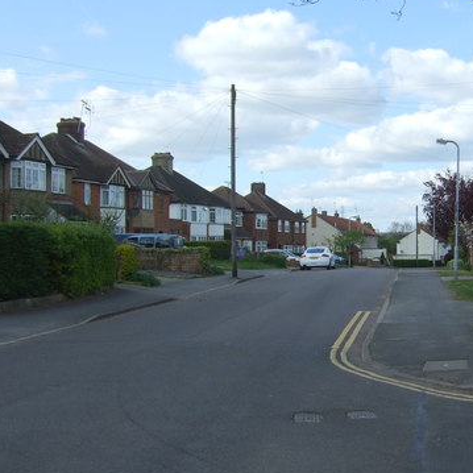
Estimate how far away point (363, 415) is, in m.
7.922
